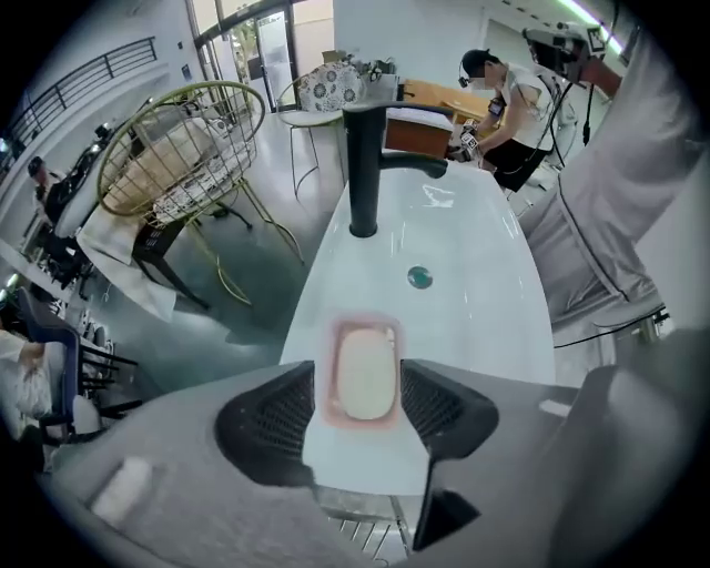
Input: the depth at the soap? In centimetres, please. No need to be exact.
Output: 18
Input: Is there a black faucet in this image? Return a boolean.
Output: true
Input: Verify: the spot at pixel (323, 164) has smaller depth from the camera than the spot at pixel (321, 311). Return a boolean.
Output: false
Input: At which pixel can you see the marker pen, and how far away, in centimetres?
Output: no marker pen visible
